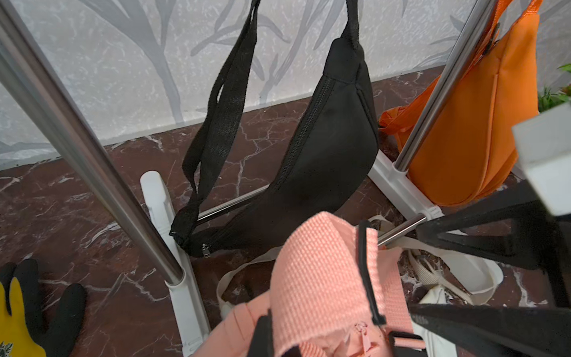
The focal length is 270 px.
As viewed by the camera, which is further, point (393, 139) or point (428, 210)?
point (393, 139)

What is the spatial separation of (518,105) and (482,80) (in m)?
0.04

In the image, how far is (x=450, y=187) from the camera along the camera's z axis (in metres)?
0.39

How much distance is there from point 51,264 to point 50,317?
78 mm

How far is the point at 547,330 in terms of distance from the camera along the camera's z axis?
0.13 metres

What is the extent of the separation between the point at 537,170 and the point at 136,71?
1.917 ft

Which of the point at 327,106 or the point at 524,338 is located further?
the point at 327,106

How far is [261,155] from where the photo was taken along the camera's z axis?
542mm

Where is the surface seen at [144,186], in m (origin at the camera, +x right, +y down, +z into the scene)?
(-0.230, 0.012, 0.428)

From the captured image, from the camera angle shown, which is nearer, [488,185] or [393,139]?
[488,185]

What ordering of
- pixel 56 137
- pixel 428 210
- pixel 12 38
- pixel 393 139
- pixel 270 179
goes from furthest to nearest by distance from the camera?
pixel 393 139 > pixel 270 179 > pixel 428 210 > pixel 56 137 > pixel 12 38

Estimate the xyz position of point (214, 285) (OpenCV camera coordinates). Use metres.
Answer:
(-0.102, 0.144, 0.384)

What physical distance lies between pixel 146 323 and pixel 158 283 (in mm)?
50

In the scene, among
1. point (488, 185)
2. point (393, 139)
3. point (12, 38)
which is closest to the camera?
point (12, 38)

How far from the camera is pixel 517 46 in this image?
0.27 m

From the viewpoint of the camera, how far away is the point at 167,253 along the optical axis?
0.28 metres

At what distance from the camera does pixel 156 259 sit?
0.27 metres

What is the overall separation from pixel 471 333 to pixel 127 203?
239 millimetres

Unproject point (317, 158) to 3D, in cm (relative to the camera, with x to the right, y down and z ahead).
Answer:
(3.5, -2.1, 30.2)

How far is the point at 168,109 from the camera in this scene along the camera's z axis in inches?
22.87

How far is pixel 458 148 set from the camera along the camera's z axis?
0.36m

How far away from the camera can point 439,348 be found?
1.103 feet

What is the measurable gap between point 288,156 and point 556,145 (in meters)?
0.21
